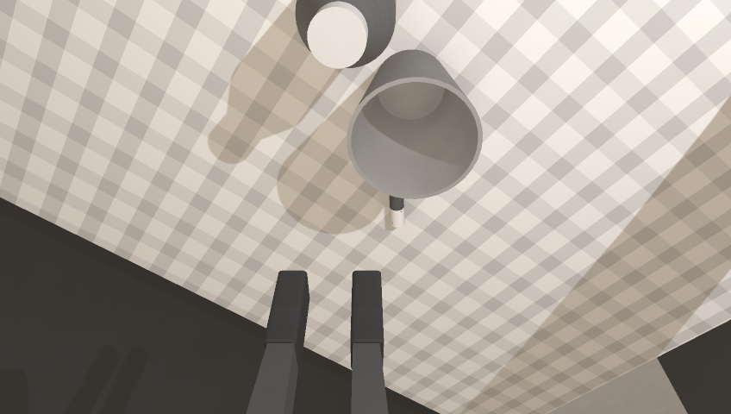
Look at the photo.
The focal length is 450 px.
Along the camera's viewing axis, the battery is 44.4 cm out.
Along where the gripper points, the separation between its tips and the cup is 25.8 cm.
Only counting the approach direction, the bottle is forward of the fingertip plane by 13.8 cm.
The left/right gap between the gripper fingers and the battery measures 4.2 cm right.
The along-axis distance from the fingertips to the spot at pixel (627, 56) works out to 26.7 cm.
